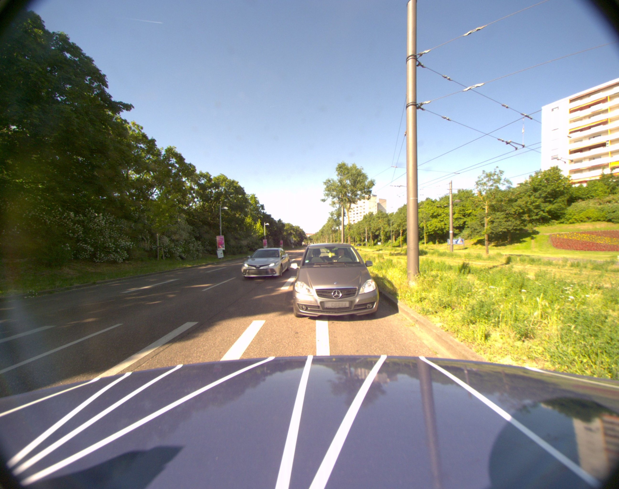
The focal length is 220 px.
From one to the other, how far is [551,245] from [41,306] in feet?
158

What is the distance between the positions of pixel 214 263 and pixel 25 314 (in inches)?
599

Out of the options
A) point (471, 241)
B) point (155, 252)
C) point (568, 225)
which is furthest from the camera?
point (471, 241)

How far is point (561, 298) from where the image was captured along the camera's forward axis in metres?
4.80

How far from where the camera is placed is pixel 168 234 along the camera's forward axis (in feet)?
72.9

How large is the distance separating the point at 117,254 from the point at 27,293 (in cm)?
732

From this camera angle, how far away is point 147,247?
1951cm

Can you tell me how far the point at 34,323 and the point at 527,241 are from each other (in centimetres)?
4939

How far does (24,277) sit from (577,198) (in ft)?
211

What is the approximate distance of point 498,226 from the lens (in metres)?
32.1

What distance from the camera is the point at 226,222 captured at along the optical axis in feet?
98.7

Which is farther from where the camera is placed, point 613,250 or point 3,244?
point 613,250

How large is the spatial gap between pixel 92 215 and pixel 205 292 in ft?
48.9

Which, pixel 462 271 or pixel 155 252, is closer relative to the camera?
pixel 462 271

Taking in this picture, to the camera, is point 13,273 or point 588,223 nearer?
point 13,273

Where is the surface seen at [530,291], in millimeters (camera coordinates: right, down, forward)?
(5215, 1056, 5157)

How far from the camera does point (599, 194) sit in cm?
3430

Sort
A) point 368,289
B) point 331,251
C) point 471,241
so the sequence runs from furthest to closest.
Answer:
point 471,241 → point 331,251 → point 368,289

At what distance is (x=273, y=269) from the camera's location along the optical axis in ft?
32.5

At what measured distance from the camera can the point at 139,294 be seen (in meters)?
8.17

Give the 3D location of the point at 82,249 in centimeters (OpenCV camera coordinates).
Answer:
(-1410, 15, 1344)

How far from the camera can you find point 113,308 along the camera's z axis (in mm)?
6384

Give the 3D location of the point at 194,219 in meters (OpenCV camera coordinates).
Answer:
(-14.59, -3.49, 27.18)
